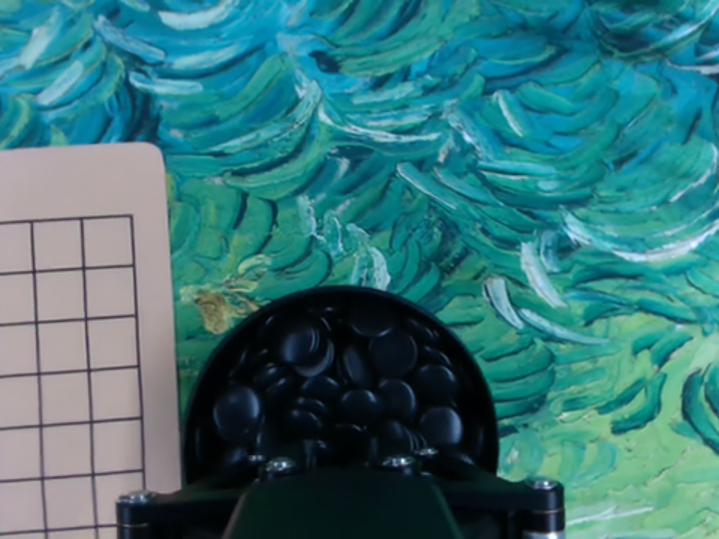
How far back from the lens is pixel (559, 434)? In cm, please.
32.9 cm
How far away does pixel (537, 452) sit from the point where this was shot? In cm, please.
32.7 cm
Depth to pixel (214, 247), please. In cm, please.
32.4 cm
How distant is pixel (214, 247) from pixel (74, 51)? In cm, please.
11.6 cm
Measure pixel (560, 282) to pixel (113, 253), straight line. In cm, please.
21.7 cm
